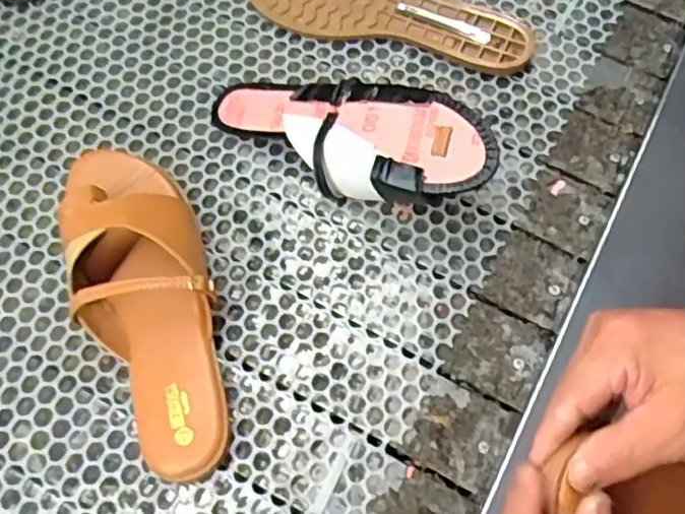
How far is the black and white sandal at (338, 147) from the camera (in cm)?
53.4
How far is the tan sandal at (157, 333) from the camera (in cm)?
47.4
